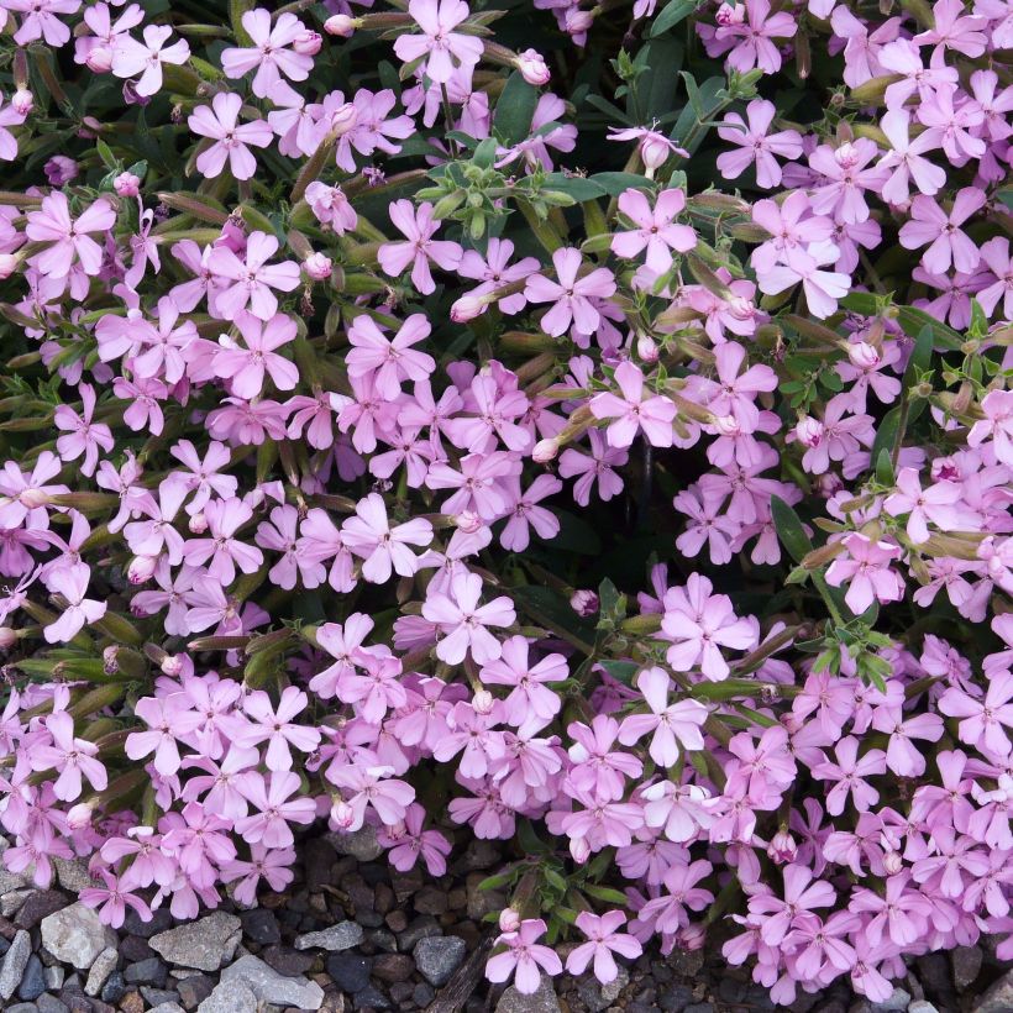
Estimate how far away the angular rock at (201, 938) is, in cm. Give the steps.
Edge pixels: (154, 951), (240, 919)
Real size ≈ 2.3 cm
Apparent size = √((240 − 154)² + (951 − 919)²) = 92 px
Focal length ≈ 3250 px
Depth = focal length × real size ÷ apparent size = 3250 × 2.3 ÷ 92 = 81.2 cm
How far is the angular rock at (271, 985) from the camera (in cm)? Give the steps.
Edge pixels: (228, 966), (321, 1005)
Real size ≈ 2.5 cm
Apparent size = √((321 − 228)² + (1005 − 966)²) = 101 px
Depth = focal length × real size ÷ apparent size = 3250 × 2.5 ÷ 101 = 80.4 cm
